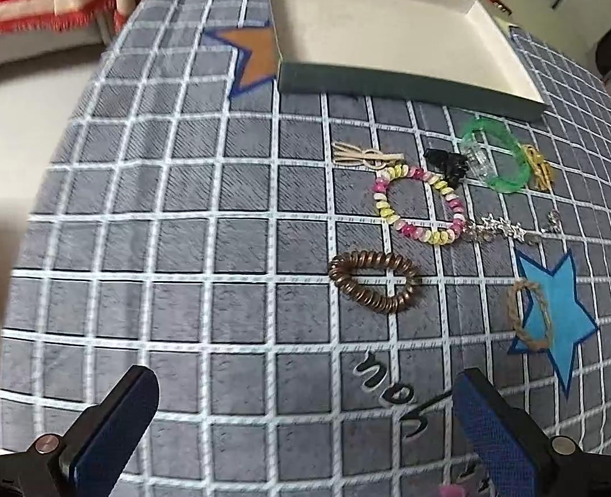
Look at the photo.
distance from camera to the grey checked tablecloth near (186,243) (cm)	21.7
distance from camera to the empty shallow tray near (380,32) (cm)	32.0
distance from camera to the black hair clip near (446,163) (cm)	25.9
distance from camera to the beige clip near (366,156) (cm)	26.0
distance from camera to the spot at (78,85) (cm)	87.0
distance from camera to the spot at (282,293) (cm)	21.6
